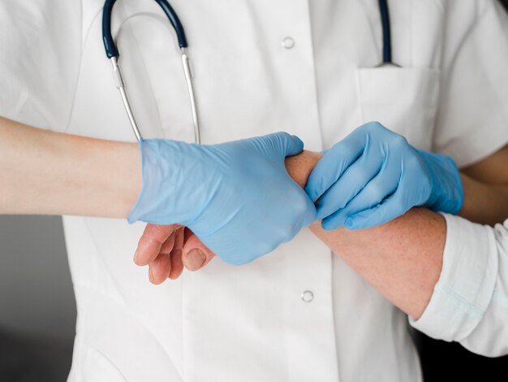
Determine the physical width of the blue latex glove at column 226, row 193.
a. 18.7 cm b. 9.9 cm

b

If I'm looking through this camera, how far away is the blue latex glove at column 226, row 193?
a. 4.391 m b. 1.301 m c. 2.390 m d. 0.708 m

d

